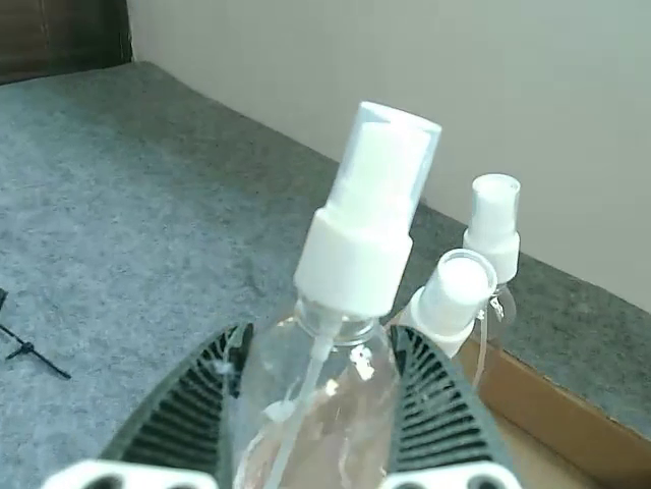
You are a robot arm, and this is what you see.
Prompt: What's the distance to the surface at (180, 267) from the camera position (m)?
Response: 0.330 meters

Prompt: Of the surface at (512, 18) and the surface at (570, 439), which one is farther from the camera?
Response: the surface at (512, 18)

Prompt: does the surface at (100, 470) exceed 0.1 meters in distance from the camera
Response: nope

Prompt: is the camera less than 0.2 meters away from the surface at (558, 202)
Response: nope

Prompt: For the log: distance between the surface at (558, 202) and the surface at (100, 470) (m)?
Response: 0.369 meters

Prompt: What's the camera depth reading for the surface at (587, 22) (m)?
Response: 0.303 meters

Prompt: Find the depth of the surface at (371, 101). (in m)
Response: 0.429 meters

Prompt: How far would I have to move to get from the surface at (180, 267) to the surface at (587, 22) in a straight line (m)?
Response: 0.323 meters

